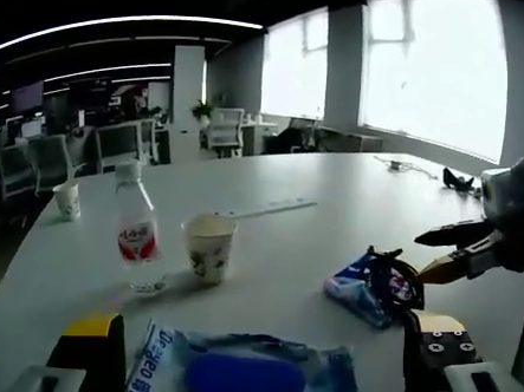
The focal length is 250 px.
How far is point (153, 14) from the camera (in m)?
2.69
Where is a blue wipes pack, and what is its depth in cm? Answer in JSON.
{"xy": [238, 389], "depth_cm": 18.2}
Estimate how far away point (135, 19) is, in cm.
266.5
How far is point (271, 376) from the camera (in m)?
0.20
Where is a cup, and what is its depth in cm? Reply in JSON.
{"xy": [206, 267], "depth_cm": 32.1}
